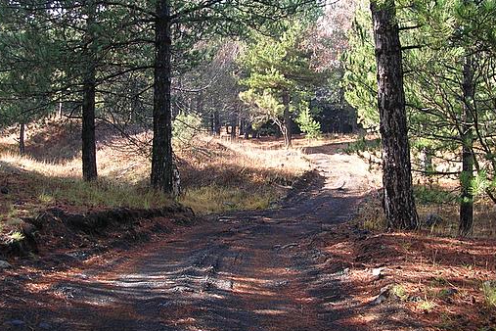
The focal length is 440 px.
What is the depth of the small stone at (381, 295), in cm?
412.1
